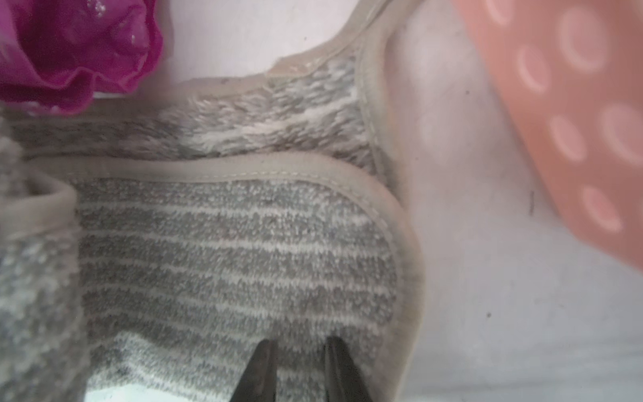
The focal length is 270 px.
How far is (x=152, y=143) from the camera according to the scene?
0.326 feet

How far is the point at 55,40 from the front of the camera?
7.2 cm

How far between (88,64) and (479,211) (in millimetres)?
127

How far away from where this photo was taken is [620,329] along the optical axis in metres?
0.080

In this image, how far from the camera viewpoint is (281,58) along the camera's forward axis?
0.299 feet

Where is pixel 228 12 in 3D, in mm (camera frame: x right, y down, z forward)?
(-33, -63, 93)

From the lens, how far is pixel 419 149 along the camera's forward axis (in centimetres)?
8.6

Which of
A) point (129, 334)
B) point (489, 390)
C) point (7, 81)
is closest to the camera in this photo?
point (7, 81)

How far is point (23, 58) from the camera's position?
6.2 cm

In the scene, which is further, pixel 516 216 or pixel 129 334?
pixel 129 334

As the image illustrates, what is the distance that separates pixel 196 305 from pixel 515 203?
11.3 cm

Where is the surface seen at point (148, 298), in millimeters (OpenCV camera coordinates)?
(-72, 37, 107)

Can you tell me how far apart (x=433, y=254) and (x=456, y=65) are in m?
0.053

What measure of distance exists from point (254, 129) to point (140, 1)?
0.054m

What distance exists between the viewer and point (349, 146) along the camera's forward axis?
0.278 feet

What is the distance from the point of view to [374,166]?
0.084 meters

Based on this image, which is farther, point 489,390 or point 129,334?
point 129,334

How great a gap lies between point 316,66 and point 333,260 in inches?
2.24

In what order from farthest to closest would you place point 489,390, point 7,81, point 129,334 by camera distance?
point 129,334 > point 489,390 > point 7,81

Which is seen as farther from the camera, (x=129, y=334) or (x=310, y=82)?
(x=129, y=334)

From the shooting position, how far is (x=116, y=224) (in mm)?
106

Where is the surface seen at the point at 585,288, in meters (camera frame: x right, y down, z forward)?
(0.073, 0.023, 0.080)

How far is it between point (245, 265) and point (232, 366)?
0.038 metres
